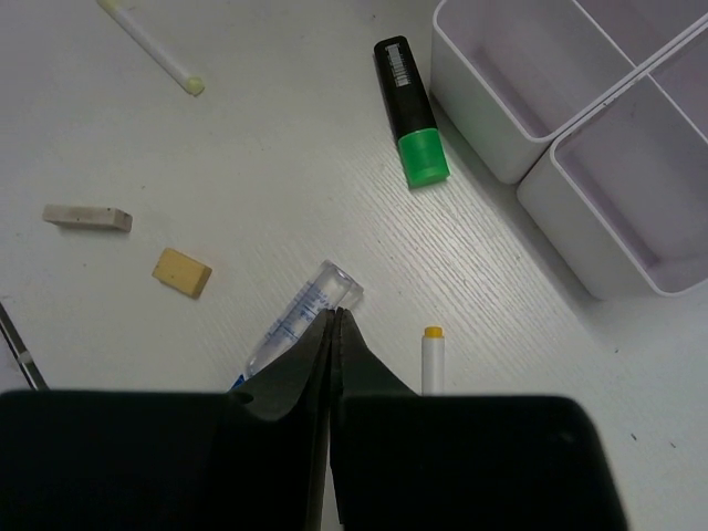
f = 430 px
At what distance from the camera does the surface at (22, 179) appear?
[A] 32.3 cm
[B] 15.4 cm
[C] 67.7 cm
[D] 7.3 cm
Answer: A
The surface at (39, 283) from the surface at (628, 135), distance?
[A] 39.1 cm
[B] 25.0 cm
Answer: A
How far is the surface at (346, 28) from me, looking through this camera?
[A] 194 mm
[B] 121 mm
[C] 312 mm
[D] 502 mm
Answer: C
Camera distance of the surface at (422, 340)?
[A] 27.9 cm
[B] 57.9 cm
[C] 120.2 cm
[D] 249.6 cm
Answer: A
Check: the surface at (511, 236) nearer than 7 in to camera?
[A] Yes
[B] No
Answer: B
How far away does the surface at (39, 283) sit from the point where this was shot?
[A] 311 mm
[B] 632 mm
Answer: A
